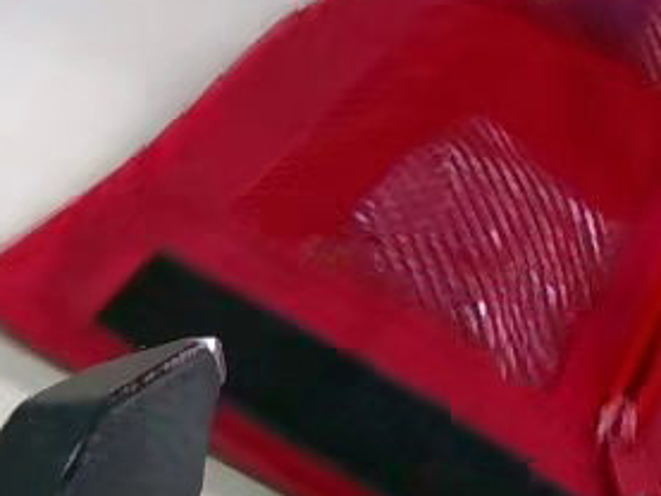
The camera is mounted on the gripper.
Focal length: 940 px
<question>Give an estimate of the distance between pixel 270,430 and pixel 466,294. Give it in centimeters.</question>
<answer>5.9</answer>
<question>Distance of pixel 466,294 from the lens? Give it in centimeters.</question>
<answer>22.0</answer>
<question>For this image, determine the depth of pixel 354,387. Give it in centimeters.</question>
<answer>19.9</answer>
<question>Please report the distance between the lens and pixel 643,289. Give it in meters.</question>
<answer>0.231</answer>
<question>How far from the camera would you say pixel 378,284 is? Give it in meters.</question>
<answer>0.219</answer>
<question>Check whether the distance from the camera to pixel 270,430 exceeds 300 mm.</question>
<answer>No</answer>
